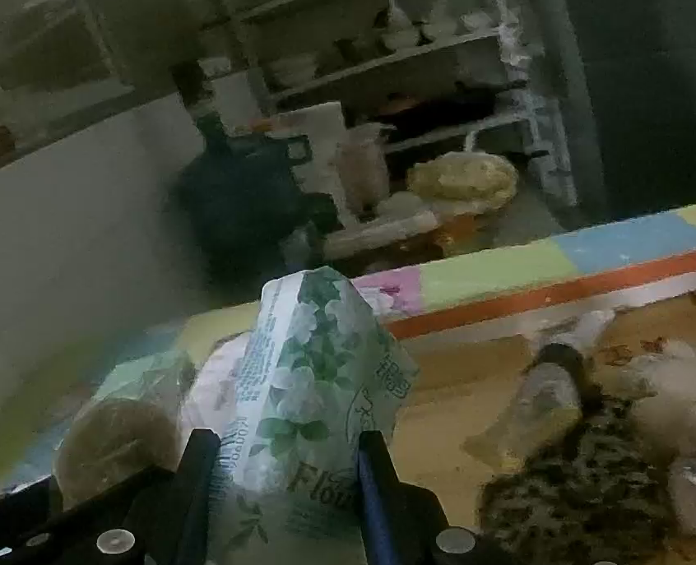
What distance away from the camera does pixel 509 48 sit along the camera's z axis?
168.8cm

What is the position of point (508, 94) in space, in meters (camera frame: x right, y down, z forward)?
(0.675, -0.776, 1.914)

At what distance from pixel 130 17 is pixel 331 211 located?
0.832 metres

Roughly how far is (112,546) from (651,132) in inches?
82.07

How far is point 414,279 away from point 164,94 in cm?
98.6

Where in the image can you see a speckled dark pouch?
(582, 490)

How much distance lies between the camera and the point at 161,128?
1075 mm

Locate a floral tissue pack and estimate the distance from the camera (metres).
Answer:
(314, 399), 0.107 metres

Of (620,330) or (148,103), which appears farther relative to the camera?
(148,103)

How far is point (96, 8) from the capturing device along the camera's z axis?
3.403 feet

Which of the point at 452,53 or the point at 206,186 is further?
the point at 452,53

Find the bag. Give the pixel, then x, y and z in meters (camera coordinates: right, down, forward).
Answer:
(116,441), at (-0.072, 0.049, 0.140)

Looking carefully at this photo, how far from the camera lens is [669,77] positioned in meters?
1.531

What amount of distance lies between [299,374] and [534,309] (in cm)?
24.4

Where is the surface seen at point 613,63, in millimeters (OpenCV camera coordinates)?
(978, -794, 1530)

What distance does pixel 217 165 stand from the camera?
3.336 feet

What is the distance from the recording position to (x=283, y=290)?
0.406 feet

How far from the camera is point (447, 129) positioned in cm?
187.7

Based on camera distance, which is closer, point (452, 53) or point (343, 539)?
point (343, 539)

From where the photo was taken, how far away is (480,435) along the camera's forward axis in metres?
0.251
